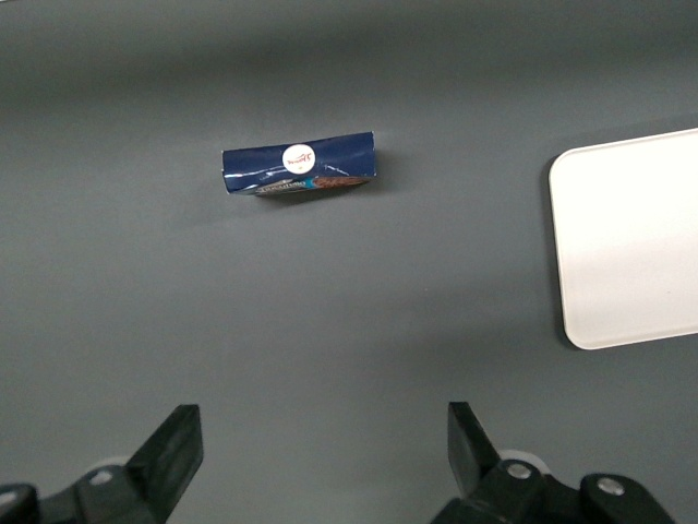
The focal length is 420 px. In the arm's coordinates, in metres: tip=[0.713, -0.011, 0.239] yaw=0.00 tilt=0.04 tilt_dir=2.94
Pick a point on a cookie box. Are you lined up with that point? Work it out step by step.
Cookie box: at (299, 165)
Where the gripper would land: (352, 263)
Offset right in the picture ≈ -0.049 m
Offset up in the picture ≈ 0.112 m
Picture right, in the arm's axes = (cos(yaw), sin(yaw)) = (cos(0.00), sin(0.00)) = (1.000, 0.000)
Picture up, in the arm's axes = (-sin(yaw), cos(yaw)) = (0.000, 1.000)
Move = offset right * picture right + offset up * picture up = -0.049 * (1.000, 0.000) + 0.112 * (0.000, 1.000) = (-0.049, 0.112) m
New position = tip + move = (0.713, -0.011) + (-0.049, 0.112) = (0.664, 0.101) m
Distance to move = sqrt((-0.049)^2 + 0.112^2) = 0.122 m
Lined up (within 0.02 m)? 0.122 >= 0.02, so no
